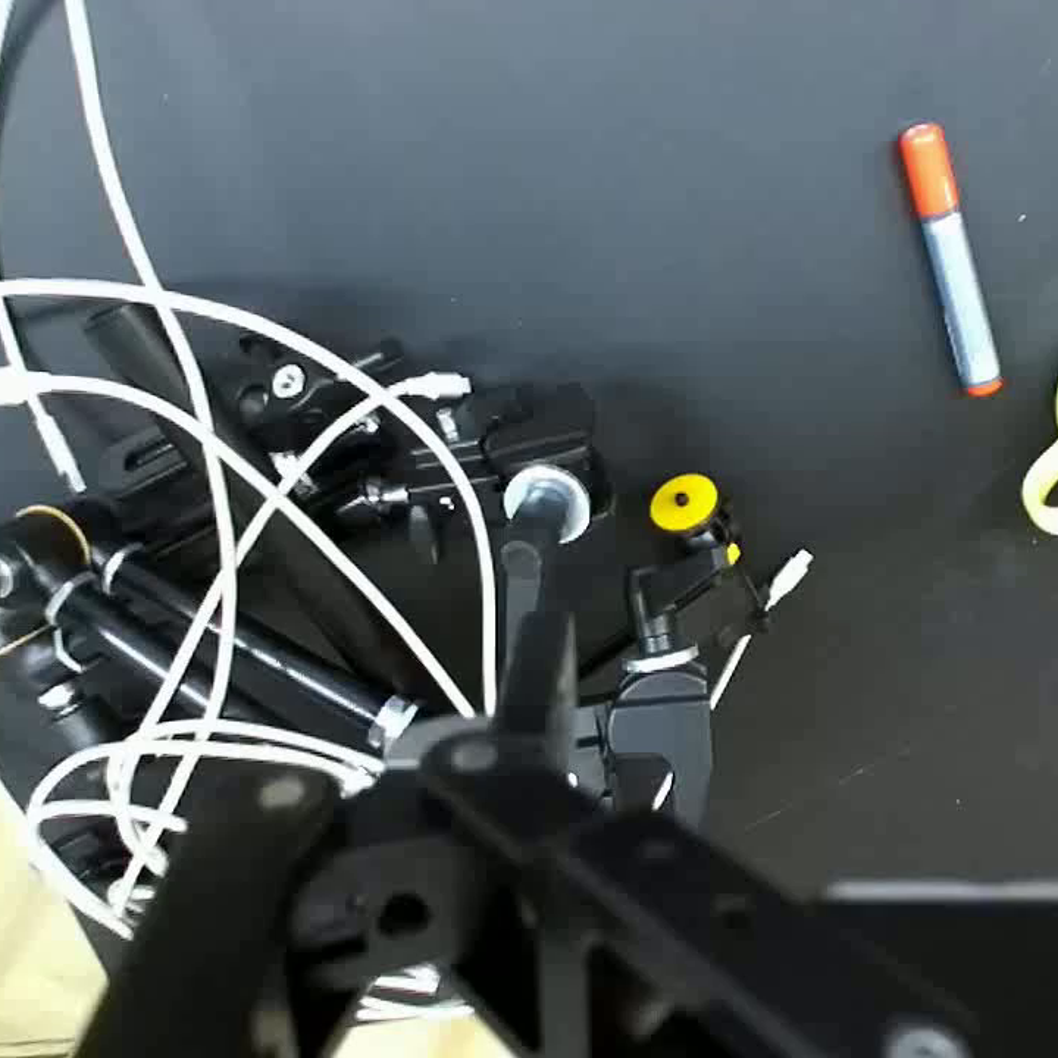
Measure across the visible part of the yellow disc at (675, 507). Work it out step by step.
Physical size: about 3.4 cm
Endpoints: (651, 520), (715, 488)
Apparent size = sqrt((715 - 651)^2 + (520 - 488)^2) = 72 px
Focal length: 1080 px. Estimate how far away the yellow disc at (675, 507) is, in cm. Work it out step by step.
Depth = focal length * physical size / apparent size = 1080 * 3.4 / 72 = 51.0 cm
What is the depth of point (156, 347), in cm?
47.3
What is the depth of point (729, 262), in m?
0.501
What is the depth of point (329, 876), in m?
0.103
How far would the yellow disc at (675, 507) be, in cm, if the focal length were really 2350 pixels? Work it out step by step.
Depth = focal length * physical size / apparent size = 2350 * 3.4 / 72 = 111.0 cm
